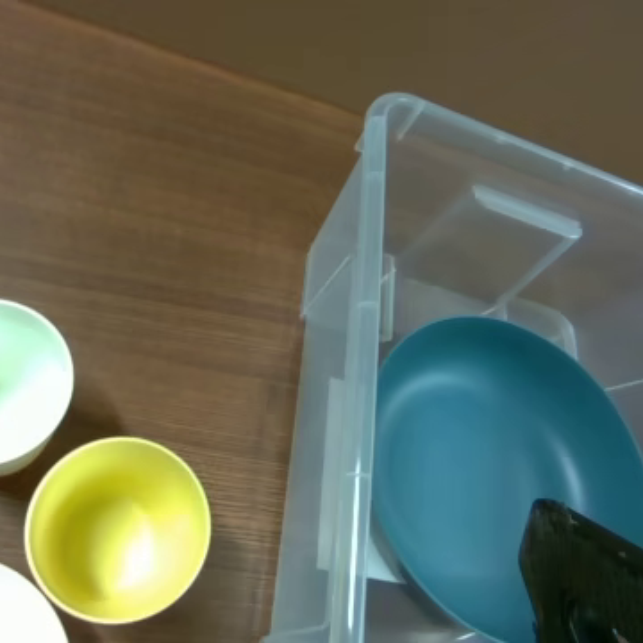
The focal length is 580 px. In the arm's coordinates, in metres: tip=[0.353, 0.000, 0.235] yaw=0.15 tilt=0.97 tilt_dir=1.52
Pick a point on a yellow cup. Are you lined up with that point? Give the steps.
Yellow cup: at (116, 526)
Where the gripper would land if lowered straight down: (113, 590)
Gap right in the image ≈ -0.001 m
Gap up in the image ≈ 0.032 m
Image right, in the arm's axes = (cos(yaw), sin(yaw)) = (cos(0.15), sin(0.15)) = (0.989, 0.149)
Image up, in the arm's axes = (-sin(yaw), cos(yaw)) = (-0.149, 0.989)
Move = gap right × image right + gap up × image up = -0.001 × (0.989, 0.149) + 0.032 × (-0.149, 0.989) = (-0.006, 0.031) m
New position = tip + move = (0.353, 0.000) + (-0.006, 0.031) = (0.347, 0.031) m
Distance to move = √((-0.006)² + 0.031²) = 0.032 m
Lined up (within 0.02 m)? 0.032 ≥ 0.02, so no
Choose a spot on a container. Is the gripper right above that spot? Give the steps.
Container: at (479, 225)
Where the gripper would land if lowered straight down: (113, 590)
Gap right in the image ≈ 0.218 m
Gap up in the image ≈ 0.233 m
Image right, in the arm's axes = (cos(yaw), sin(yaw)) = (cos(0.15), sin(0.15)) = (0.989, 0.149)
Image up, in the arm's axes = (-sin(yaw), cos(yaw)) = (-0.149, 0.989)
Move = gap right × image right + gap up × image up = 0.218 × (0.989, 0.149) + 0.233 × (-0.149, 0.989) = (0.181, 0.263) m
New position = tip + move = (0.353, 0.000) + (0.181, 0.263) = (0.534, 0.263) m
Distance to move = √(0.181² + 0.263²) = 0.319 m
Lined up (within 0.02 m)? 0.319 ≥ 0.02, so no
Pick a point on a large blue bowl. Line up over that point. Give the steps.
Large blue bowl: at (502, 429)
Where the gripper would land if lowered straight down: (113, 590)
Gap right in the image ≈ 0.251 m
Gap up in the image ≈ 0.106 m
Image right, in the arm's axes = (cos(yaw), sin(yaw)) = (cos(0.15), sin(0.15)) = (0.989, 0.149)
Image up, in the arm's axes = (-sin(yaw), cos(yaw)) = (-0.149, 0.989)
Move = gap right × image right + gap up × image up = 0.251 × (0.989, 0.149) + 0.106 × (-0.149, 0.989) = (0.232, 0.142) m
New position = tip + move = (0.353, 0.000) + (0.232, 0.142) = (0.585, 0.142) m
Distance to move = √(0.232² + 0.142²) = 0.272 m
Lined up to begin with (within 0.02 m)? 0.272 ≥ 0.02, so no
